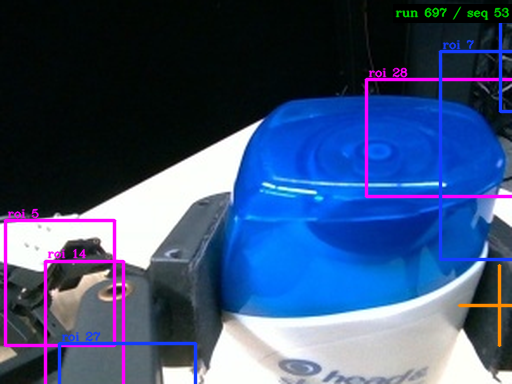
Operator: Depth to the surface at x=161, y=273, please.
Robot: 7cm
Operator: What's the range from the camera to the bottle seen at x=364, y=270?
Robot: 6cm
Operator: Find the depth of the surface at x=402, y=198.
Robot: 6cm
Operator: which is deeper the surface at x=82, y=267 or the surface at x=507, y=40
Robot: the surface at x=507, y=40
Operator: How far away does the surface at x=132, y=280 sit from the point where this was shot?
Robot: 7cm
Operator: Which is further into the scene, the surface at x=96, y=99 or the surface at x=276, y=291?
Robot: the surface at x=96, y=99
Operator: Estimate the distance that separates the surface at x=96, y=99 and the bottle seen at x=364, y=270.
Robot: 103cm
